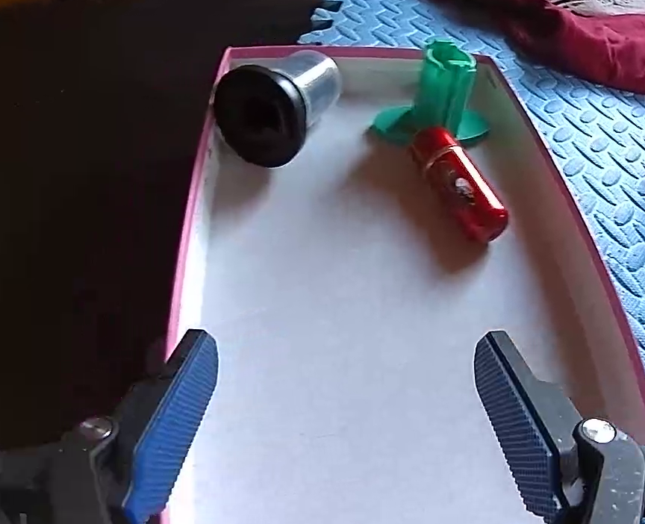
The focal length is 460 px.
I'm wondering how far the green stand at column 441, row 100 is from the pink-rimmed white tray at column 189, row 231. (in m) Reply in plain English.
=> About 0.157 meters apart.
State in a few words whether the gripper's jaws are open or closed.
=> Open, holding nothing
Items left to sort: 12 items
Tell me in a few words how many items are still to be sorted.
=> 12 items
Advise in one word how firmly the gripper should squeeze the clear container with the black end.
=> Gently
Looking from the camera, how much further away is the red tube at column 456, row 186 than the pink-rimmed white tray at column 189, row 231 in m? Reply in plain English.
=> 0.033 meters, approximately.
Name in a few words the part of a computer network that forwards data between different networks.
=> A router
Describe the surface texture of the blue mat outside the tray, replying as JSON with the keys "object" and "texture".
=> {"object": "blue mat", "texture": "raised bumps and short ridges"}
